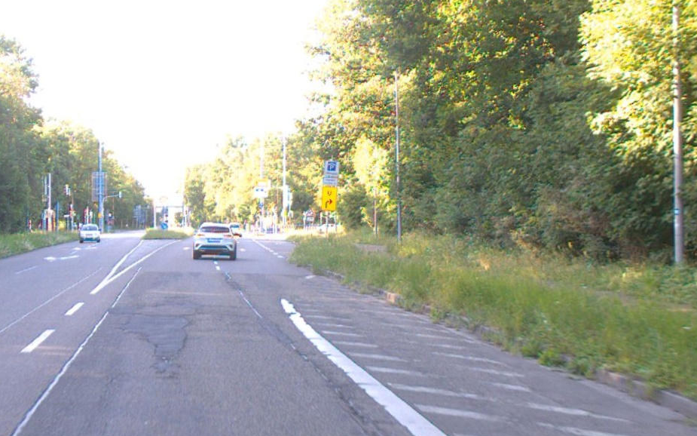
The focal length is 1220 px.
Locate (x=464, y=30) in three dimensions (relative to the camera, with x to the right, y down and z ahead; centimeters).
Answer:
(385, -598, 4123)

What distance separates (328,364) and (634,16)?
41.3 feet

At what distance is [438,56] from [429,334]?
75.9ft

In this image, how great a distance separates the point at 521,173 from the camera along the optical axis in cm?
3704

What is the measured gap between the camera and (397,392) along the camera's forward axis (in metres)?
11.9

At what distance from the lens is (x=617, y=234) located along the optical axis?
28.1 metres

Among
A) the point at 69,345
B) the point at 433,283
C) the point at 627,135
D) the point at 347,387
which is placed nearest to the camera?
the point at 347,387

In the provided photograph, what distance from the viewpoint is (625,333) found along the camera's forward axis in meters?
13.8

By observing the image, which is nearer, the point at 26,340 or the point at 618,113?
the point at 26,340

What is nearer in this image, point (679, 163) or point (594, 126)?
point (679, 163)

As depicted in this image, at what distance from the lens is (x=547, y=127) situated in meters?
34.2

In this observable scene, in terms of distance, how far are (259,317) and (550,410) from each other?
34.6ft

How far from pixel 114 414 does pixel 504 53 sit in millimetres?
27919

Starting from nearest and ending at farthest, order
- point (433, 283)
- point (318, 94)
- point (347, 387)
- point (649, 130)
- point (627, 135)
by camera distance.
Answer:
point (347, 387), point (433, 283), point (649, 130), point (627, 135), point (318, 94)

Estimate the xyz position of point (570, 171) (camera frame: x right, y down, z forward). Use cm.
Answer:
(543, -109, 3059)

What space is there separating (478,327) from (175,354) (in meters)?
5.82

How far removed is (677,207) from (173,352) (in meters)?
14.2

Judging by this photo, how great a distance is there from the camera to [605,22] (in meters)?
25.2

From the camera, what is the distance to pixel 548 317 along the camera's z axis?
1477cm

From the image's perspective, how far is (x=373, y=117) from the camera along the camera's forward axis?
213ft

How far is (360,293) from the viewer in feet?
96.7

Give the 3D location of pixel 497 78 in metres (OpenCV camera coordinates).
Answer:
(4.39, -3.94, 36.52)

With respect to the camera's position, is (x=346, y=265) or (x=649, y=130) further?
(x=346, y=265)
